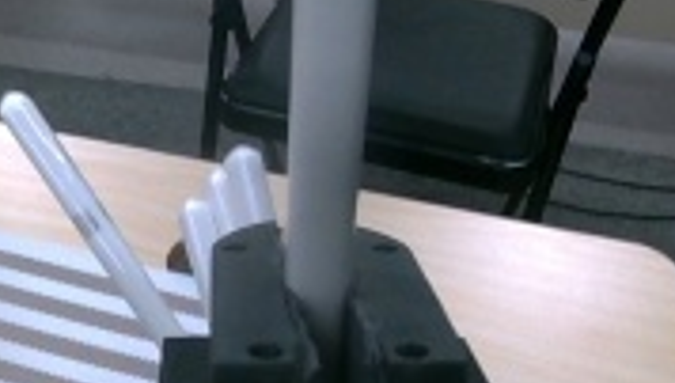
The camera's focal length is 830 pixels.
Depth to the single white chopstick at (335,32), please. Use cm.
8.0
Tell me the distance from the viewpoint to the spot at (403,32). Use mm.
1135
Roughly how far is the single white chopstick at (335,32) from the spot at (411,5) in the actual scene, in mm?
1145
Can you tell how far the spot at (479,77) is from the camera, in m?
1.062
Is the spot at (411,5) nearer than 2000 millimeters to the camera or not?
Yes
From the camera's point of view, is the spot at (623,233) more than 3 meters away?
No
